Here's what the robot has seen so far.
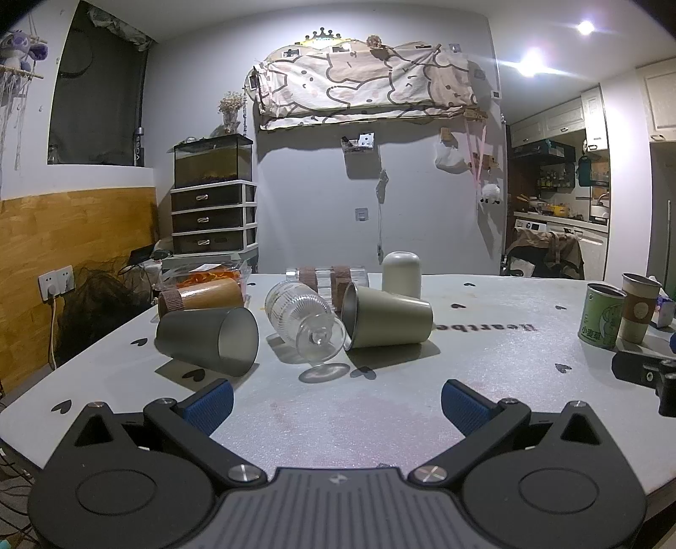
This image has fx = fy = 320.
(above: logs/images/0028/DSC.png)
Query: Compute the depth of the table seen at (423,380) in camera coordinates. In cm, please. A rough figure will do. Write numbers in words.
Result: thirty-two centimetres
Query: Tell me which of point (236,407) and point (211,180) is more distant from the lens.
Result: point (211,180)
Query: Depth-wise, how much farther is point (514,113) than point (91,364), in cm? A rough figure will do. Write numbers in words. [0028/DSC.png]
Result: two hundred centimetres
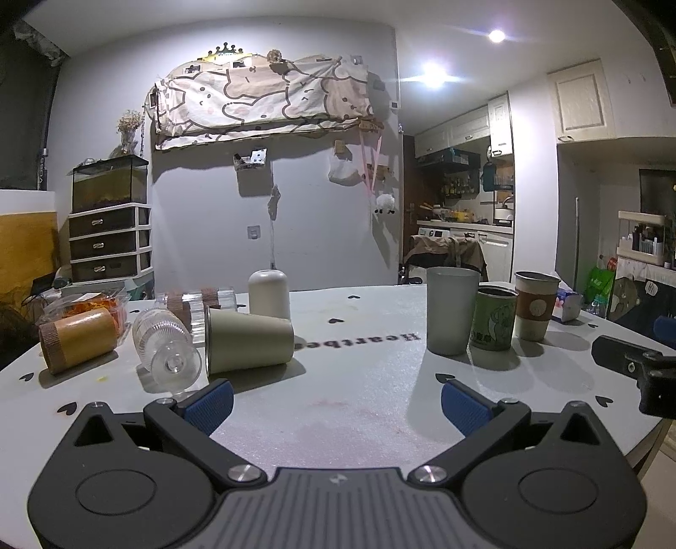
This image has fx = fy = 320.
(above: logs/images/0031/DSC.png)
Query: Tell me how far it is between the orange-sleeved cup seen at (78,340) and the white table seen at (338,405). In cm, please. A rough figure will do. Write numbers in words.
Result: thirty-six centimetres
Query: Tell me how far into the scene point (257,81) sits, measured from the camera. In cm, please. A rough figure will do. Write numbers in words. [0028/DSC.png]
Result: one hundred nine centimetres
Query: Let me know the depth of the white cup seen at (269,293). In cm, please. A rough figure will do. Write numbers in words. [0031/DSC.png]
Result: forty-four centimetres
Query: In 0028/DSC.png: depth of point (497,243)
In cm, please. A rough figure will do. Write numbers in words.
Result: one hundred twenty-eight centimetres
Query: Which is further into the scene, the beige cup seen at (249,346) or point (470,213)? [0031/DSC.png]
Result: point (470,213)
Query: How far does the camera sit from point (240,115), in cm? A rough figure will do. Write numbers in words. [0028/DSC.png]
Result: one hundred seventeen centimetres
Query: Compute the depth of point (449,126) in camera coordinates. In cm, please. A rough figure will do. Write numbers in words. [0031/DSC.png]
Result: two hundred fifty-four centimetres
